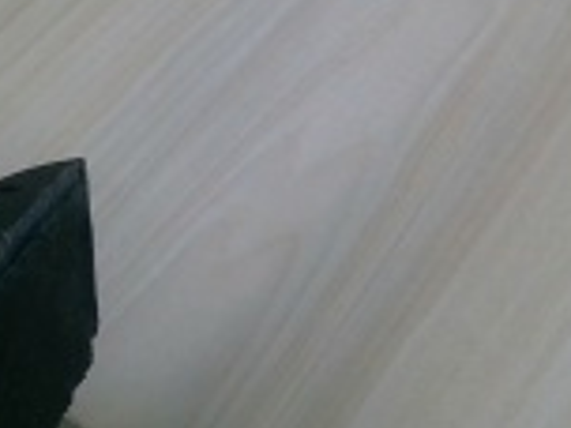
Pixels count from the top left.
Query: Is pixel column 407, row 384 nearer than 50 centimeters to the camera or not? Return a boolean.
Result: true
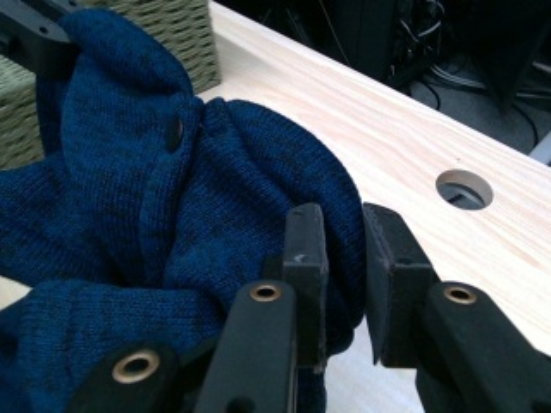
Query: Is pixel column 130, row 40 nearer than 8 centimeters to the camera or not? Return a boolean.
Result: false
